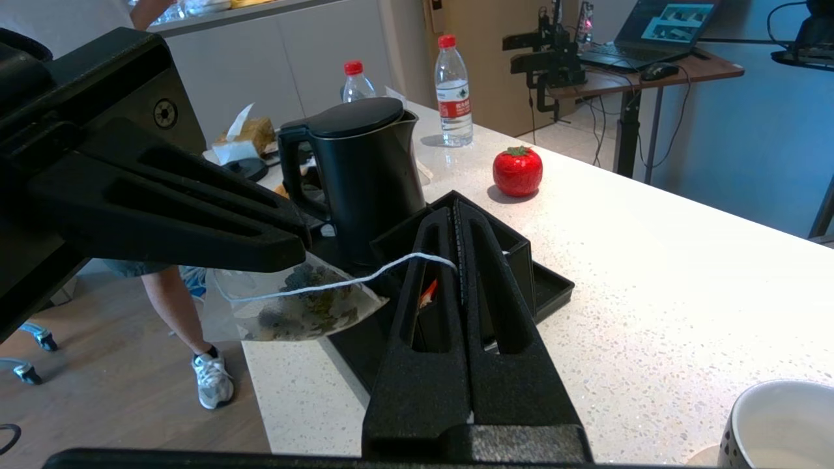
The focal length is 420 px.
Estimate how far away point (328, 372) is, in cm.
43.5
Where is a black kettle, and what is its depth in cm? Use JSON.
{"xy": [357, 135], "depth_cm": 47.2}
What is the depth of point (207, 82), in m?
2.06
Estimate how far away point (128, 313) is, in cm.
203.6
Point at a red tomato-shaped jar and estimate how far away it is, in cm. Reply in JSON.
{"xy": [517, 167], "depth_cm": 62.7}
